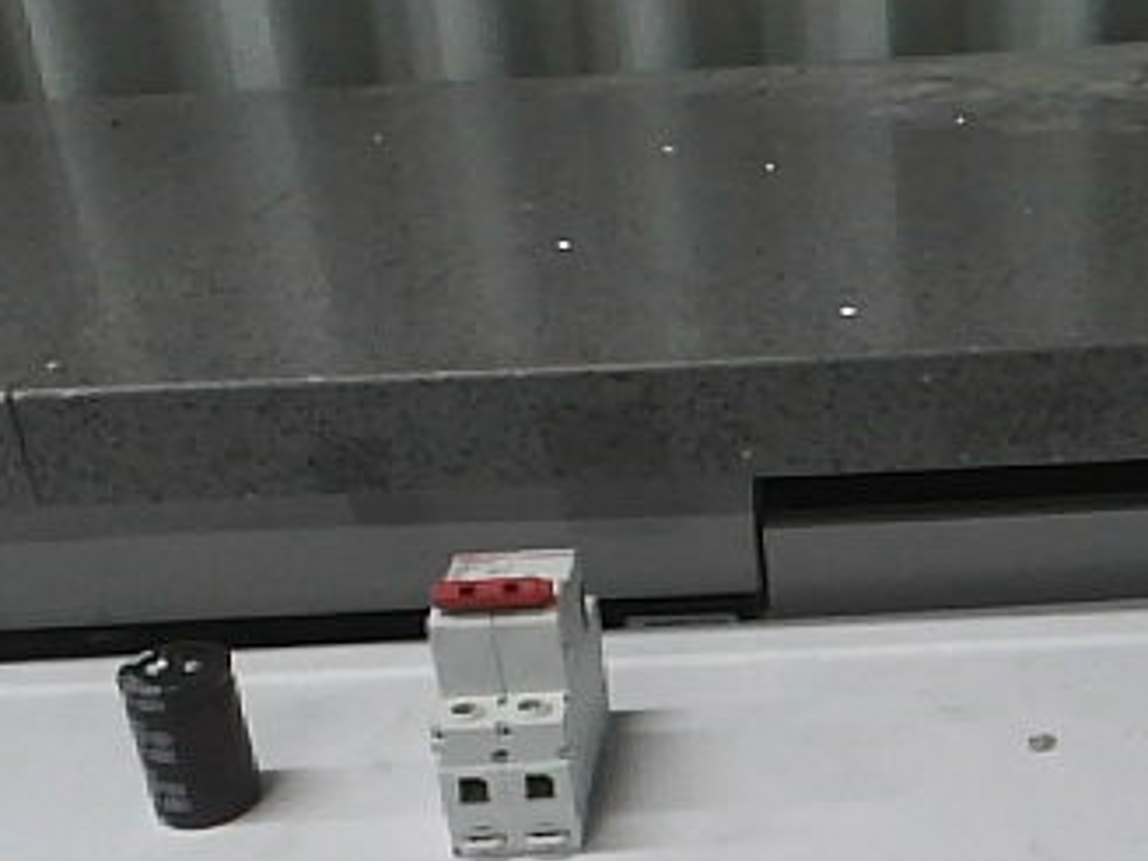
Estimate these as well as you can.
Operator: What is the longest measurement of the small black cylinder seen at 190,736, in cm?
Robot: 5.4 cm
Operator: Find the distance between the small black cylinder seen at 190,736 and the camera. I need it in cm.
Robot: 48.1 cm
